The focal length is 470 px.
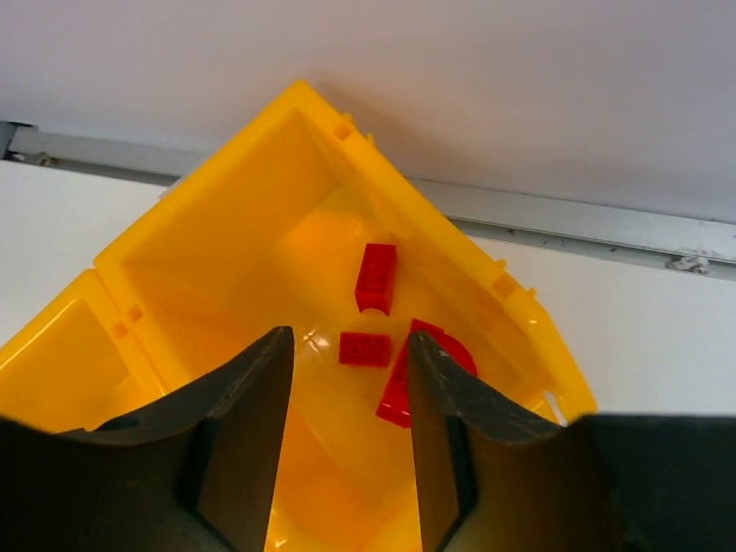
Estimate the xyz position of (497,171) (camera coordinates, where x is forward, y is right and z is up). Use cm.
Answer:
(24.0, 6.6, 5.4)

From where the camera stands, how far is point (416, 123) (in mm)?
215

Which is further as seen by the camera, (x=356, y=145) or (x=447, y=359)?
(x=356, y=145)

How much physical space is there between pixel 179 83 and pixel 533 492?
24.9 centimetres

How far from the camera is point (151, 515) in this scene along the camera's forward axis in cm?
5.8

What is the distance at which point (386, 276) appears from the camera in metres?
0.232

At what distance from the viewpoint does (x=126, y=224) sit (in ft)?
0.970

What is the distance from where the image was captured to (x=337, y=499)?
0.200m

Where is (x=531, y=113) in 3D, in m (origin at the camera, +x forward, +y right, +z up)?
(0.186, 0.065, 0.065)

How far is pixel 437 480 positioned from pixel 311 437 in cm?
15.4

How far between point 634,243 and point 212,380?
21.9 cm

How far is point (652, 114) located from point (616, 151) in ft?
0.089

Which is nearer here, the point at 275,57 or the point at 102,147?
the point at 275,57

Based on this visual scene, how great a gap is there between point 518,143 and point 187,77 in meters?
0.161

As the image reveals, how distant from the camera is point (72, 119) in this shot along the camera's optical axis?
1.042 feet

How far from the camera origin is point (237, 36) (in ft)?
0.610

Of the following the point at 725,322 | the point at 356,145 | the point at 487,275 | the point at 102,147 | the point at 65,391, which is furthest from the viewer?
the point at 102,147

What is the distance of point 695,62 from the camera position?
14.3 centimetres

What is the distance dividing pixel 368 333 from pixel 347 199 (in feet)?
0.254

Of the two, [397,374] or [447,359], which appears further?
[397,374]

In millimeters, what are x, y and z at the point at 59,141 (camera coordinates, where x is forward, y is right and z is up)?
(343, -231, 101)

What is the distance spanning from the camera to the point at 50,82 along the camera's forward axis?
26.9 centimetres

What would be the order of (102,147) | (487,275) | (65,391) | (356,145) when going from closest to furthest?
(487,275) → (356,145) → (65,391) → (102,147)
